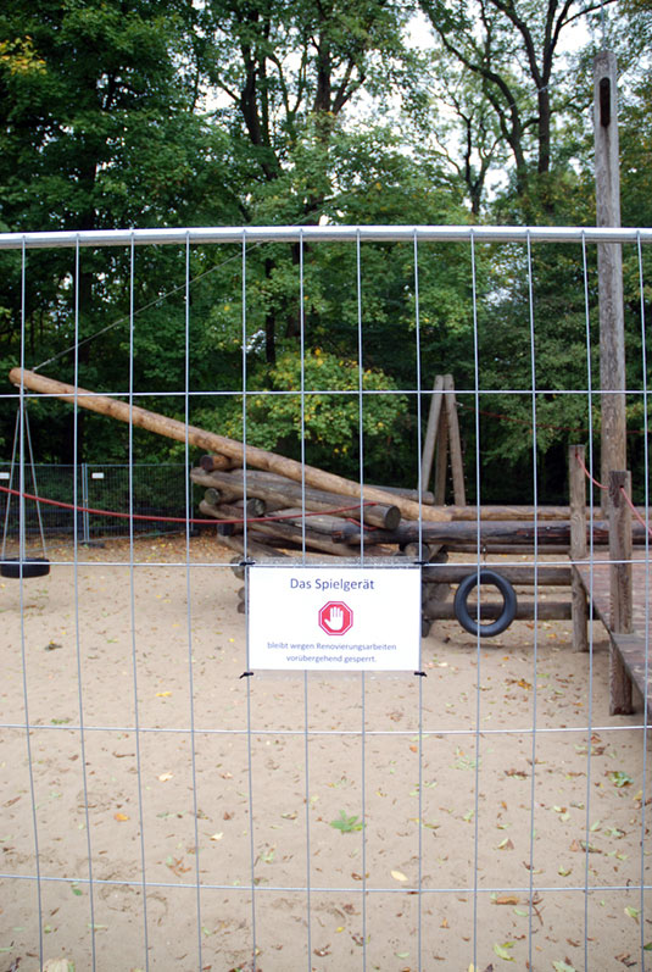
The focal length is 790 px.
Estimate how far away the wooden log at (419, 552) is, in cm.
709.8
